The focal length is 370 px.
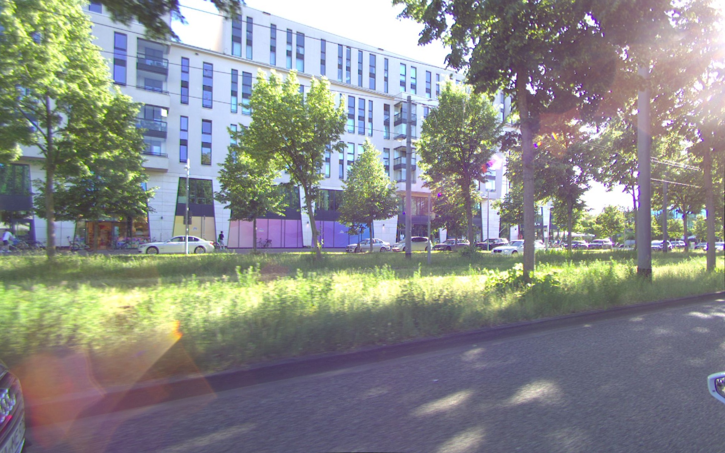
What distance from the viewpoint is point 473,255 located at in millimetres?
19633

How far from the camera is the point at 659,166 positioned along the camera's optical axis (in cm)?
3196

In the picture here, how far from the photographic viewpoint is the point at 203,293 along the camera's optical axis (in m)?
6.63

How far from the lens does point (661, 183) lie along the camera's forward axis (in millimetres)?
35312

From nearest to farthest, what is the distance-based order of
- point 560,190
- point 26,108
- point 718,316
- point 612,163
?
1. point 718,316
2. point 26,108
3. point 560,190
4. point 612,163

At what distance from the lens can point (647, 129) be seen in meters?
12.4

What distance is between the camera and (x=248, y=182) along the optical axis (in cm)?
2559

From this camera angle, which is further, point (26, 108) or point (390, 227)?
point (390, 227)

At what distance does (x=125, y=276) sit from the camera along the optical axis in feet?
38.0

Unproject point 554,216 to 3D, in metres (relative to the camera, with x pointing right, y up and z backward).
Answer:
(25.04, 1.64, -49.07)

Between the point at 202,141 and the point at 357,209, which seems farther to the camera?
the point at 202,141

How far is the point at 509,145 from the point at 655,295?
457cm

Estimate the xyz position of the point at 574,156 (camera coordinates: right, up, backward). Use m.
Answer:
(14.71, 4.92, -26.13)

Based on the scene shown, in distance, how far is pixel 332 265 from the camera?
49.9 ft

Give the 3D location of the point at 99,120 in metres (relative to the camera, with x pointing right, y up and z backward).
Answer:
(-9.40, 3.70, -13.13)

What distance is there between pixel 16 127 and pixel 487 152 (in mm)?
20847

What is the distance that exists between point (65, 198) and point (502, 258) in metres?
25.6

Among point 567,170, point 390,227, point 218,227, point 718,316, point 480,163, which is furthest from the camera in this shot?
point 390,227

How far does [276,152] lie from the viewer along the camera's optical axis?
17835mm

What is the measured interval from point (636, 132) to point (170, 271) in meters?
16.1

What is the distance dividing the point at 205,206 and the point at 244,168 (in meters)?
15.1

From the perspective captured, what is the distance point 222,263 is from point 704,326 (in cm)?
1304
